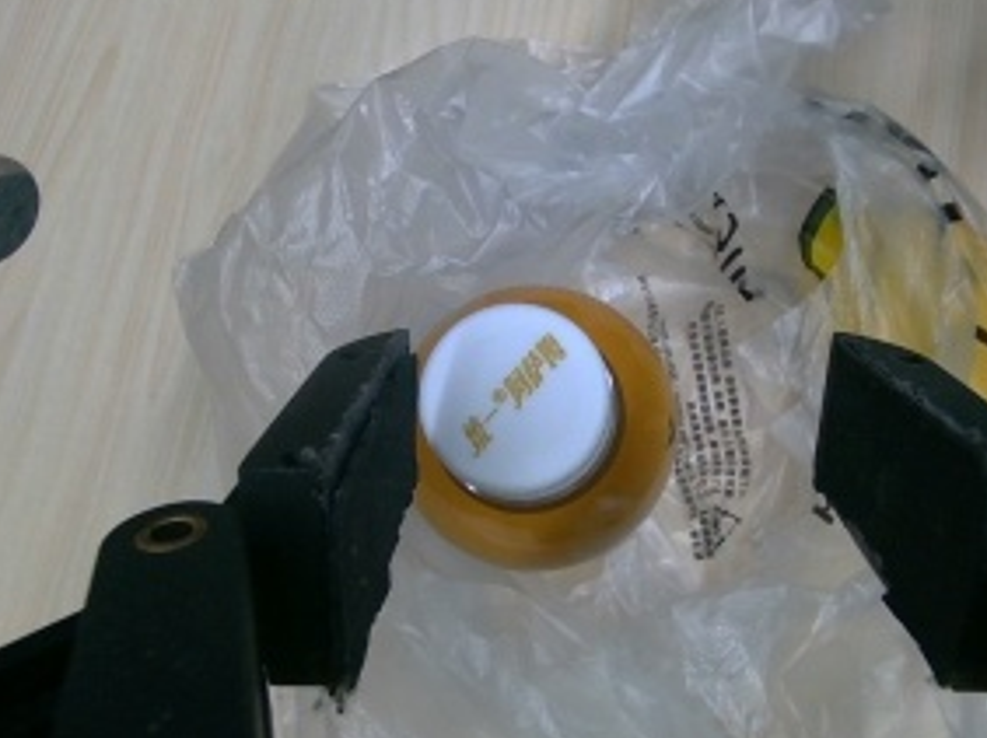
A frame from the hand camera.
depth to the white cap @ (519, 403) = 4.5 inches.
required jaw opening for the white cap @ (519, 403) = 1.2 inches.
